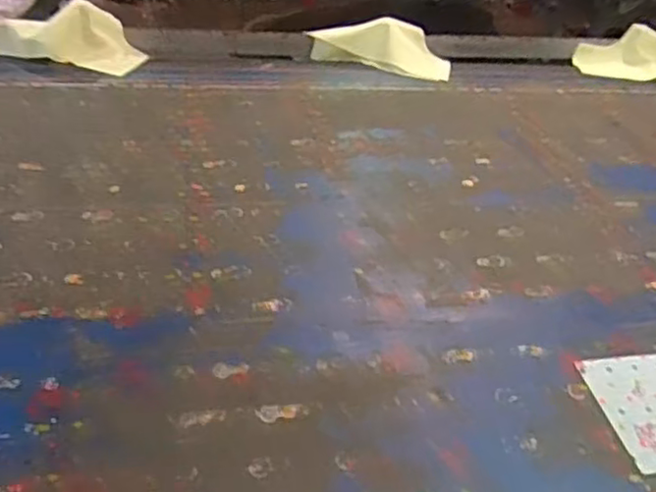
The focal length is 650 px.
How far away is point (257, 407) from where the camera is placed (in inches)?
22.97

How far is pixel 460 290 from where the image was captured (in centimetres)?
73.4

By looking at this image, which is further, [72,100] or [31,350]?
[72,100]

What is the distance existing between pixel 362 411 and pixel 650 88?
3.066 ft

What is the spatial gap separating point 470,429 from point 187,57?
0.803 meters

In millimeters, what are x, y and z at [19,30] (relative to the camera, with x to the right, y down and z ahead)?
(-508, -354, 1034)

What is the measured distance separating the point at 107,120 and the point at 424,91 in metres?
0.521

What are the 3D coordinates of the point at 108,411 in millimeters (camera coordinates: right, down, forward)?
(-193, 146, 559)

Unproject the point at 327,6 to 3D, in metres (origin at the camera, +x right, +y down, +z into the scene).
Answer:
(-0.002, -0.760, 2.047)

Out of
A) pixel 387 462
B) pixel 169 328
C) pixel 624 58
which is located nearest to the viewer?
pixel 387 462

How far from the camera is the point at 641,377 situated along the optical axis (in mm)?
675

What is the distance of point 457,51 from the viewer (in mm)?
1247

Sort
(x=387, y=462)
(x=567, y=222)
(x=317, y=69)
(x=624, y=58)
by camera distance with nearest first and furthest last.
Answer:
(x=387, y=462) → (x=567, y=222) → (x=317, y=69) → (x=624, y=58)

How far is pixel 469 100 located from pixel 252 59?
1.248 ft

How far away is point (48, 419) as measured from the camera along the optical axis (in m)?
0.547

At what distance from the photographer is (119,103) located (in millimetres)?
938

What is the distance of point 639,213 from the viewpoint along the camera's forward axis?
2.938 feet

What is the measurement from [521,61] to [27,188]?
931mm

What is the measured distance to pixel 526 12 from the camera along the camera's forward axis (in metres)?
1.988

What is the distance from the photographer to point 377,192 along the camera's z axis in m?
0.851

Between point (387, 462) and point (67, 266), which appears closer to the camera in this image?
point (387, 462)

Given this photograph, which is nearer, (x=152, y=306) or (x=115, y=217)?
(x=152, y=306)

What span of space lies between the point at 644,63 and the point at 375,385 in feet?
3.380
